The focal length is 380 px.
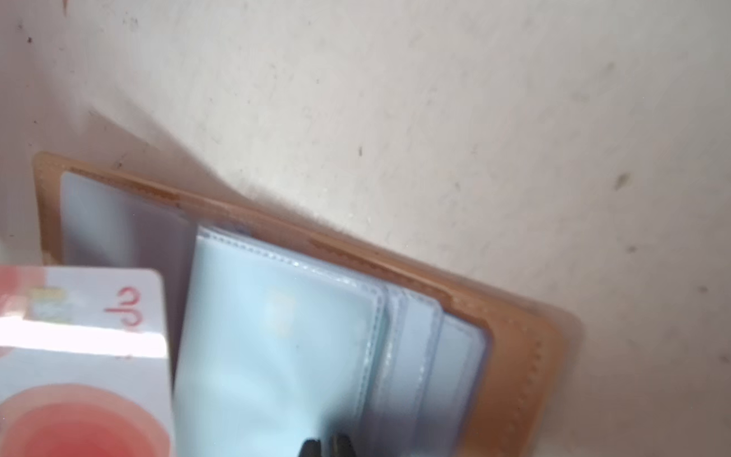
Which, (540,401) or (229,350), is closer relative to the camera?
(540,401)

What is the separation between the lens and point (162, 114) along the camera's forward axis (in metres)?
0.109

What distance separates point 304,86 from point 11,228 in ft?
0.575

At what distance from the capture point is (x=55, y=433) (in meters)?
0.099

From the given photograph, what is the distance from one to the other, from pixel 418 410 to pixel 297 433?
37 mm

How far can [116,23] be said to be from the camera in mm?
113

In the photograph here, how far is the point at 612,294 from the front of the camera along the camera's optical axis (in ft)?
0.240

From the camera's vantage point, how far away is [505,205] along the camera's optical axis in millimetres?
77

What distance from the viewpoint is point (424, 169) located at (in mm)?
82

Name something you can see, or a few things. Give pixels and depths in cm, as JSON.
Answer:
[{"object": "credit card", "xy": [83, 409], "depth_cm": 9.7}, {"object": "open card holder", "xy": [511, 374], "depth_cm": 8.1}]

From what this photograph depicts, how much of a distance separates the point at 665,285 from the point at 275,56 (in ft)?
0.294

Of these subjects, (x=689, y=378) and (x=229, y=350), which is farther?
(x=229, y=350)

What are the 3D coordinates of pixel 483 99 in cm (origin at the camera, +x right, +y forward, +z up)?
(2.2, 7.5, 2.3)

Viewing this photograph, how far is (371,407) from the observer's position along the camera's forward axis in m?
0.090

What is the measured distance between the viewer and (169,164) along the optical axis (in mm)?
111

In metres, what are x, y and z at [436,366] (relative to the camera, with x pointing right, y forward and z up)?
(0.015, 0.084, -0.029)
